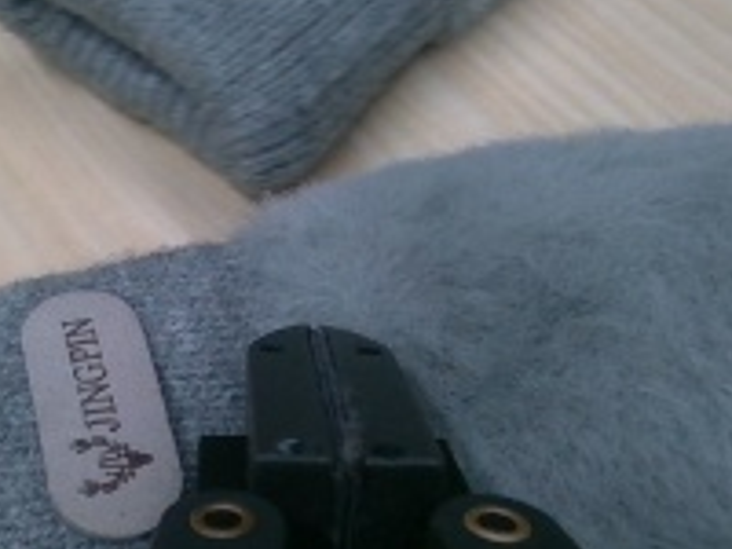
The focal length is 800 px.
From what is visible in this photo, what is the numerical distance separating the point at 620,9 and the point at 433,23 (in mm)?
49

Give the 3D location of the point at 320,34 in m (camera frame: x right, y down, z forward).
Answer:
(-0.009, -0.044, 0.149)

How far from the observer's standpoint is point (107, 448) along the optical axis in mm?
106

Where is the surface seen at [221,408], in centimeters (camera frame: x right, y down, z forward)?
(-1.9, 1.8, 10.4)

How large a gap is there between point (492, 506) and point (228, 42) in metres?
0.097

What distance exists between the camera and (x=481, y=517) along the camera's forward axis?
0.240ft

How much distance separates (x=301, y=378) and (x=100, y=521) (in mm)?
29

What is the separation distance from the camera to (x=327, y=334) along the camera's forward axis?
0.361 feet

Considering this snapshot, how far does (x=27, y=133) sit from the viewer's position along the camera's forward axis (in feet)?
0.538

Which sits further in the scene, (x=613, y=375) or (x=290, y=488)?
(x=613, y=375)

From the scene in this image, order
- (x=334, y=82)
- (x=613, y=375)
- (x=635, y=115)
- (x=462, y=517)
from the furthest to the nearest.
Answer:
(x=635, y=115) → (x=334, y=82) → (x=613, y=375) → (x=462, y=517)

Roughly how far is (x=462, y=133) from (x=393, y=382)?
0.303 feet

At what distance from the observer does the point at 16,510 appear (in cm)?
10.8

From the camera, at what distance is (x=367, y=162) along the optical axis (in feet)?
0.549

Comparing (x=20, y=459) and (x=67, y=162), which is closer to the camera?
(x=20, y=459)

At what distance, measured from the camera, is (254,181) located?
0.504 ft

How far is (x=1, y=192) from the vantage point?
6.14 inches

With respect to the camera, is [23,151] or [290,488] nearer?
[290,488]

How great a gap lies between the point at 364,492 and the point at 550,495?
0.097ft

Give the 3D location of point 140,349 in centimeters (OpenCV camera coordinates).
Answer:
(-3.2, 1.1, 10.9)

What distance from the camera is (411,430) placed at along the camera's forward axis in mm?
83

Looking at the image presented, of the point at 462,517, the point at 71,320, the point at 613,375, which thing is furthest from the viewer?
the point at 71,320

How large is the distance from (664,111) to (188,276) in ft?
0.360
